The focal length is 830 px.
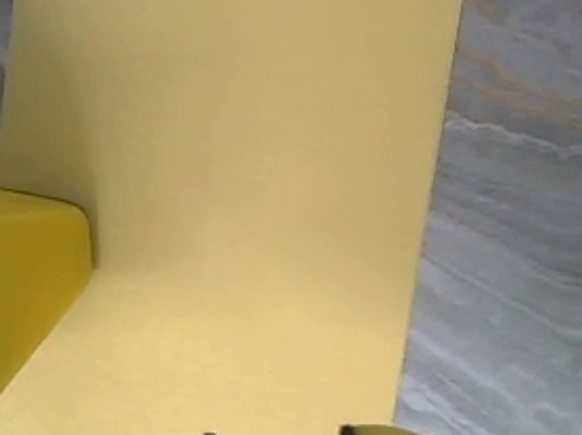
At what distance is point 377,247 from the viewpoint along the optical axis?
0.462 feet

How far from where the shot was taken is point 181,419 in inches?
6.40

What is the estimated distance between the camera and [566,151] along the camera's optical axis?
12.3cm

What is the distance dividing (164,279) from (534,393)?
71 mm

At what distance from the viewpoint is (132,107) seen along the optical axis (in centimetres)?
16.3

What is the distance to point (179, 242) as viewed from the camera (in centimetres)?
15.9

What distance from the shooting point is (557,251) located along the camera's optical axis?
125 mm

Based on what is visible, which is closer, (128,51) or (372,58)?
(372,58)

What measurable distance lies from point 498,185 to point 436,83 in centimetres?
1.9

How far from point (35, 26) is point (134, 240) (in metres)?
0.055

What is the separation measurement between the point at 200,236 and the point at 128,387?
3.5 centimetres

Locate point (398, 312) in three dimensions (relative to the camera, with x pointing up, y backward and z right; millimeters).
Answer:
(-16, -140, 18)

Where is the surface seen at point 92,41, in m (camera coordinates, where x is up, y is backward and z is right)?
(0.036, -0.168, -0.041)

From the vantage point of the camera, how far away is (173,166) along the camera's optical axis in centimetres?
15.9

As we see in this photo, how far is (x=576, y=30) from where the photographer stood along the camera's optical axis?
121mm

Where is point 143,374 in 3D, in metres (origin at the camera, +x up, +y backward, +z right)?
(-0.031, -0.165, -0.029)

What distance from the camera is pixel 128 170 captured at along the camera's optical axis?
164 mm

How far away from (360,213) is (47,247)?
0.179 ft

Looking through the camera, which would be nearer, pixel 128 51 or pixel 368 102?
pixel 368 102

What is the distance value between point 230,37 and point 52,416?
0.090 meters
